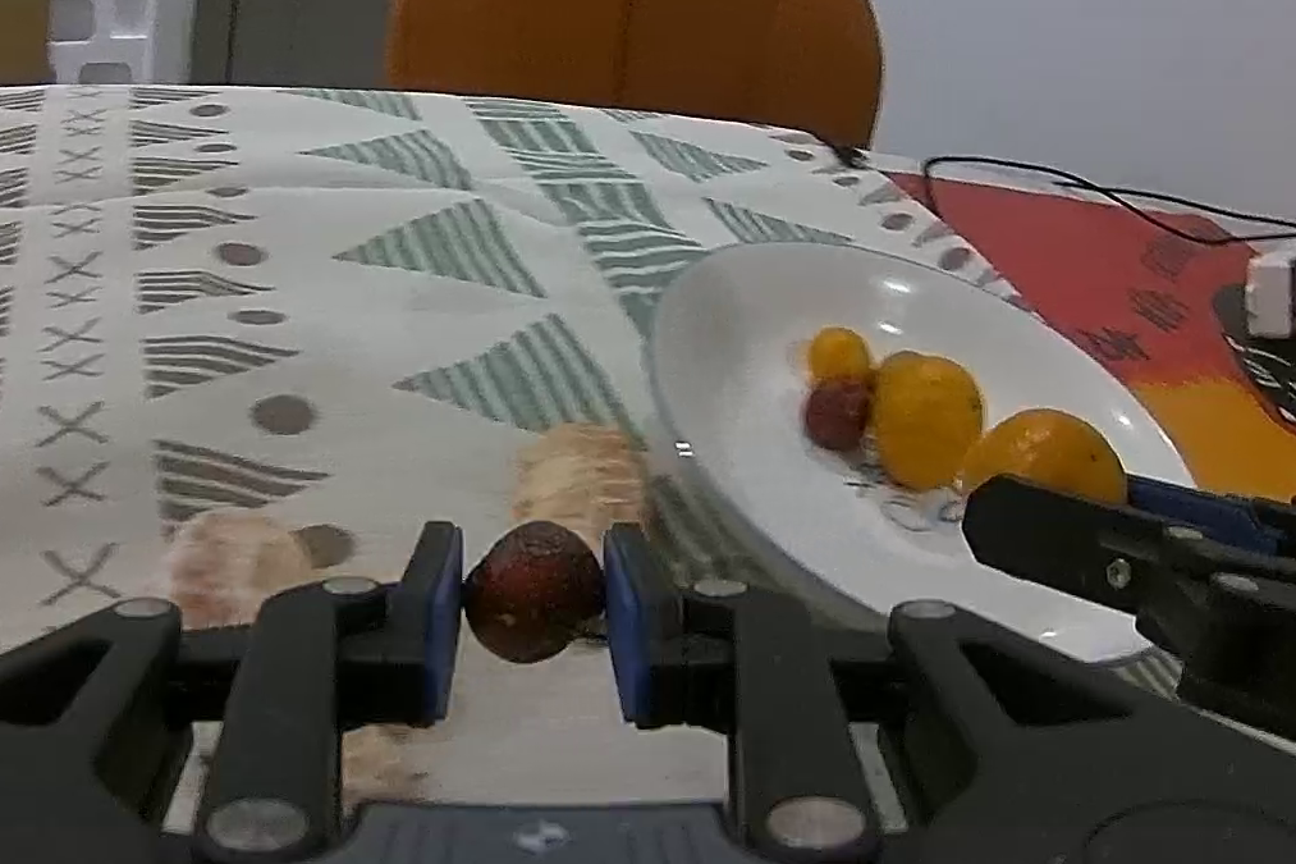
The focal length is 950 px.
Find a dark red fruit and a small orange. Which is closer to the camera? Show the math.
Dark red fruit: at (536, 583), depth ≈ 12.9 cm
Small orange: at (1042, 444), depth ≈ 18.0 cm
Depths: 12.9 < 18.0
Answer: dark red fruit
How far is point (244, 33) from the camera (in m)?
1.585
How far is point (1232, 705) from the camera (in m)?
0.104
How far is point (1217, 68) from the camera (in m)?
0.752
